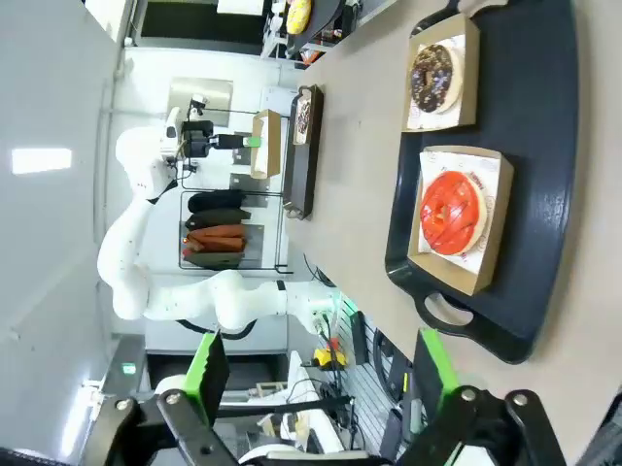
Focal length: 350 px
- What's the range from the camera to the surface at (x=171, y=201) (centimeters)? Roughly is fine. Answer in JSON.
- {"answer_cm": 408}
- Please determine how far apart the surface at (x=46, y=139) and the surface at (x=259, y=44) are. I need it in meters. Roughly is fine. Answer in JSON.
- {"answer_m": 2.81}
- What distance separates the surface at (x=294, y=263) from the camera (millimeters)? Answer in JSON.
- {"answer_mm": 4392}
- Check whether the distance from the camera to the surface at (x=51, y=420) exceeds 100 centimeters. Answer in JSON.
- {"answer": true}
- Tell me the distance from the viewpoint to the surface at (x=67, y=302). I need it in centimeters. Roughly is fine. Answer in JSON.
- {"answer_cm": 273}
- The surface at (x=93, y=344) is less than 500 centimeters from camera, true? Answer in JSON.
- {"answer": true}
